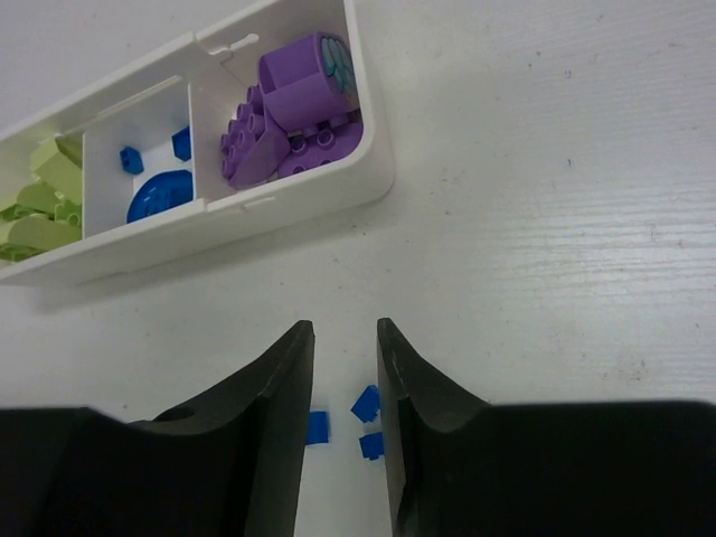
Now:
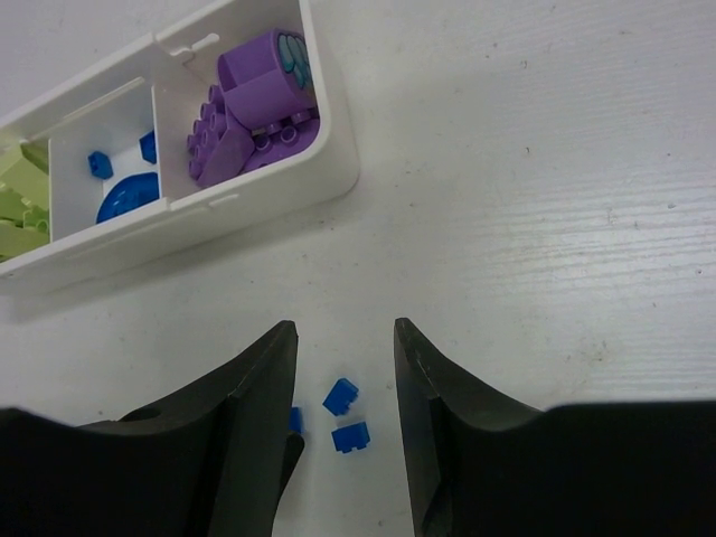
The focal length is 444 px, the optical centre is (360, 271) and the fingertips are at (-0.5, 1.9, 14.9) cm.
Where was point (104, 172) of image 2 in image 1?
[135, 168]
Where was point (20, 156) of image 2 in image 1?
[56, 150]
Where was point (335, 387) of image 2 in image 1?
[364, 393]
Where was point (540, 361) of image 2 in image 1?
[576, 377]
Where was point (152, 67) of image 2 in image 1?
[190, 66]
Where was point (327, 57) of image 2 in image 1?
[368, 62]
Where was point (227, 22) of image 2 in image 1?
[268, 23]
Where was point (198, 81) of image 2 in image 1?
[235, 80]
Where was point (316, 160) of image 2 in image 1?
[354, 167]
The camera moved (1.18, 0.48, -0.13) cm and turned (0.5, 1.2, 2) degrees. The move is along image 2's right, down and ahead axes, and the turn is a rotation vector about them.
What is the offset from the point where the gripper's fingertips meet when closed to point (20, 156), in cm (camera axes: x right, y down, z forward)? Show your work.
In image 1: (56, 150)
Lens distortion: small
With the camera's turn undone = (56, 150) rotated by (-0.5, -1.2, -2) degrees = (39, 163)
Disparity in x = 39 - 20 = 19 px
Pixels from centre = 39 - 360 = -321 px
Depth = (focal length × move right - pixels from centre × move ahead) / disparity = (444 × 1.18 - (-321) × (-0.13)) / 19 = (523.92 - 41.73) / 19 = 482.19 / 19 = 25.4 cm
Right of the camera ≈ -19.7 cm
Down from the camera ≈ -6.7 cm
Offset = (right, down, depth) - fingertips = (-19.7, -6.7, 25.4) - (-0.5, 1.9, 14.9) = (-19.2, -8.6, 10.5) cm
Between the fingers? no
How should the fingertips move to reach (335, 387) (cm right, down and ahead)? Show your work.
In image 1: (364, 393)
Lens distortion: small
With the camera's turn undone = (364, 393) rotated by (-0.5, -1.2, -2) degrees = (359, 397)
Disparity in x = 359 - 335 = 24 px
Pixels from centre = 359 - 360 = -1 px
Depth = (focal length × move right - pixels from centre × move ahead) / disparity = (444 × 1.18 - (-1) × (-0.13)) / 24 = (523.92 - 0.13) / 24 = 523.79 / 24 = 21.8 cm
Right of the camera = (x - centre x) × depth / focal length = (335 - 360) × 21.8 / 444 = -1.2 cm
Down from the camera = (y - centre y) × depth / focal length = (387 - 271) × 21.8 / 444 = 5.7 cm
Offset = (right, down, depth) - fingertips = (-1.2, 5.7, 21.8) - (-0.5, 1.9, 14.9) = (-0.7, 3.8, 6.9) cm
Between the fingers? no
